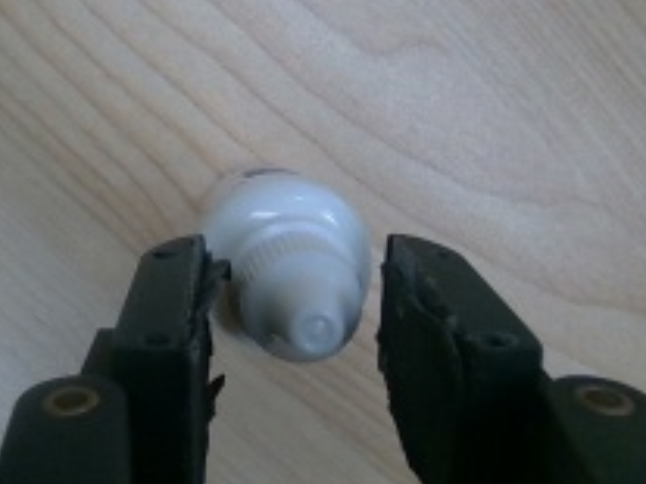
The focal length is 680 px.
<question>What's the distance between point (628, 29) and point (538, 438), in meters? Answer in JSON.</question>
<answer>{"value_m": 0.125}</answer>
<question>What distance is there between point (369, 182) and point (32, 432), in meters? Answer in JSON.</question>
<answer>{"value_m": 0.114}</answer>
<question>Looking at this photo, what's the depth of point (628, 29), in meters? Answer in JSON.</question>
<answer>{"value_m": 0.169}</answer>
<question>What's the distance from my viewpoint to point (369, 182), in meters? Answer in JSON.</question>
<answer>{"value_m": 0.165}</answer>
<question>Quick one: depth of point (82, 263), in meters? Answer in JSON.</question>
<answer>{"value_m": 0.157}</answer>
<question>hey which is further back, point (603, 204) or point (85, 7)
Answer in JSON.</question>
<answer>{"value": "point (603, 204)"}</answer>
